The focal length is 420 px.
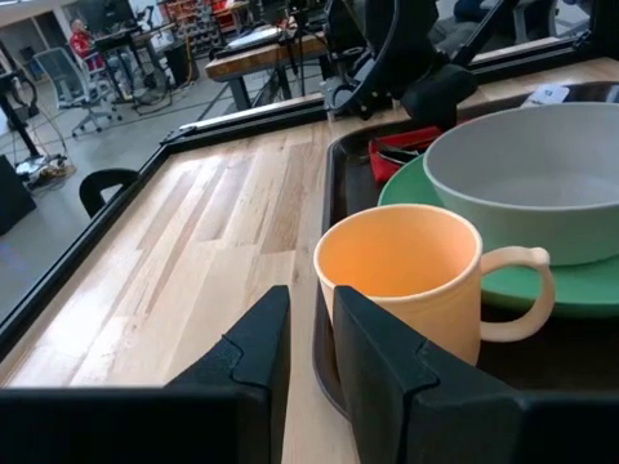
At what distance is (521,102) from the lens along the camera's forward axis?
554 millimetres

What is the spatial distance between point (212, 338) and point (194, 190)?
0.314m

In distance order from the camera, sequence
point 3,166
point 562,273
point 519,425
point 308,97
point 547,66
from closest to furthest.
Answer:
point 519,425 → point 562,273 → point 547,66 → point 308,97 → point 3,166

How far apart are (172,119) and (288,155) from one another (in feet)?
13.533

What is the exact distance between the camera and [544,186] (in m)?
0.374

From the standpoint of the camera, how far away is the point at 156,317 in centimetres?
36.4

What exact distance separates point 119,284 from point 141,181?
26.8cm

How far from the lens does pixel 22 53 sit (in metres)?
4.255

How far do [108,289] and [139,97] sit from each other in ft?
17.220

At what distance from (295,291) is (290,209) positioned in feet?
0.482

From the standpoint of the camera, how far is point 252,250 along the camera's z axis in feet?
1.392

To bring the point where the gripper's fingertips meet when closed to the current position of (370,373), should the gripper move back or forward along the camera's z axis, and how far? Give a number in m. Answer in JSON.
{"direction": "back", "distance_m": 0.034}

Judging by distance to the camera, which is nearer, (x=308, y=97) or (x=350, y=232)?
(x=350, y=232)

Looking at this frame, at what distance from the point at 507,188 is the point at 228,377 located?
376 millimetres

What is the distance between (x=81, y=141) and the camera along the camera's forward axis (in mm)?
4475

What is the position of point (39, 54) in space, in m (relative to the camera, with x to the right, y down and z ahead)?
(-2.847, -1.870, 4.175)

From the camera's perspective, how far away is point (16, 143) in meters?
4.079

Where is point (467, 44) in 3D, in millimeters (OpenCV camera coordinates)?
(243, -290, 664)

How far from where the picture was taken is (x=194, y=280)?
15.78 inches

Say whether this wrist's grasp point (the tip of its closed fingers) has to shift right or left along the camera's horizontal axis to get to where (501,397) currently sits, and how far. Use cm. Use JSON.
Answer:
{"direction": "right", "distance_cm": 1.6}

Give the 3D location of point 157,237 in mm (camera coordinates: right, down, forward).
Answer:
(-183, 7, 490)

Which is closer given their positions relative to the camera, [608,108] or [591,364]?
[591,364]

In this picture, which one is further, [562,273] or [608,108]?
[608,108]

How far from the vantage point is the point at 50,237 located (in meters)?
2.772

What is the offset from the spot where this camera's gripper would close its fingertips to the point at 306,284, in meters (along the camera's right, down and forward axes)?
(-0.005, 0.025, 0.250)

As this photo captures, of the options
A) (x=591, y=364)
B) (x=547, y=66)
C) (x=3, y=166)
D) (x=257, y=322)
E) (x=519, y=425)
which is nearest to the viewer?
(x=519, y=425)

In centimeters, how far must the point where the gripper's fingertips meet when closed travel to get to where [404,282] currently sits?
16.6
